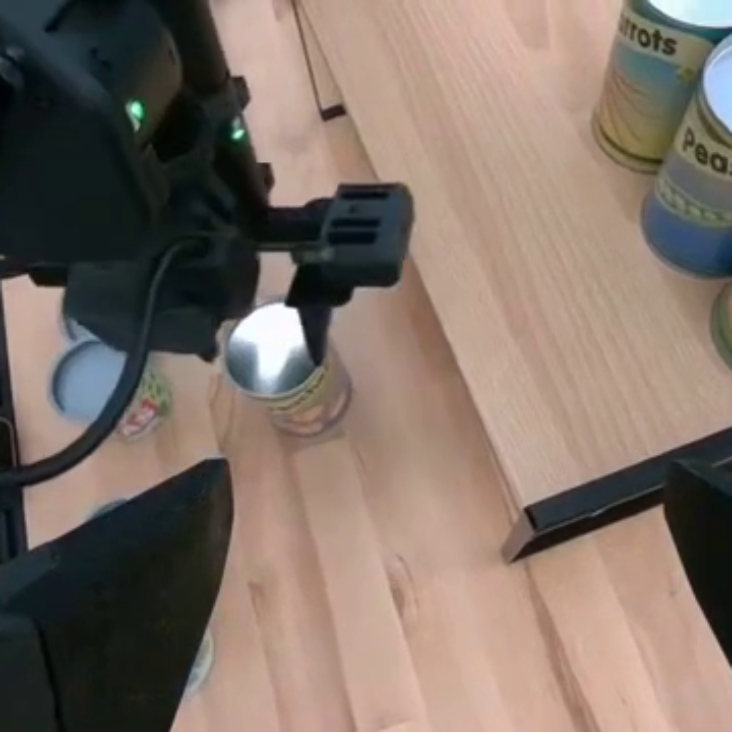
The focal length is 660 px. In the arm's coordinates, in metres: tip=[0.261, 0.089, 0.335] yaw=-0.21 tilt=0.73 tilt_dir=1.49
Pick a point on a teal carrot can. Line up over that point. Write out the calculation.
Teal carrot can: pixel (672, 31)
Where the gripper would land: (472, 589)
Offset right in the picture ~ 0.094 m
Offset up in the picture ~ 0.217 m
Picture right, in the arm's axes = (cos(yaw), sin(yaw)) = (cos(-0.21), sin(-0.21)) = (0.978, -0.208)
Picture up, in the arm's axes = (-sin(yaw), cos(yaw)) = (0.208, 0.978)
Move = offset right * picture right + offset up * picture up = 0.094 * (0.978, -0.208) + 0.217 * (0.208, 0.978) = (0.137, 0.193) m
New position = tip + move = (0.261, 0.089) + (0.137, 0.193) = (0.398, 0.282) m
Length of the move = sqrt(0.137**2 + 0.193**2) = 0.237 m
Already lined up (within 0.02 m)? 0.237 >= 0.02, so no
